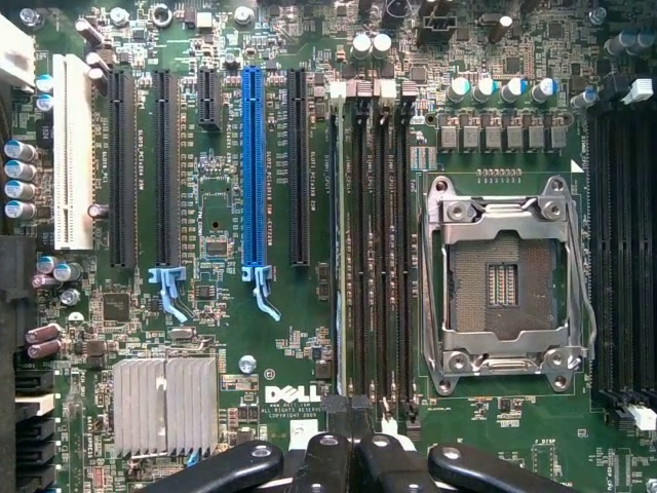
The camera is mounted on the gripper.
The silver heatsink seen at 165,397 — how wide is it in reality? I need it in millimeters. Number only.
45
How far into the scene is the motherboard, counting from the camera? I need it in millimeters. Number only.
191
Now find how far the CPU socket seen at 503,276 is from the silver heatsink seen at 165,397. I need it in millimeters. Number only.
166
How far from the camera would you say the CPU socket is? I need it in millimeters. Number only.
191
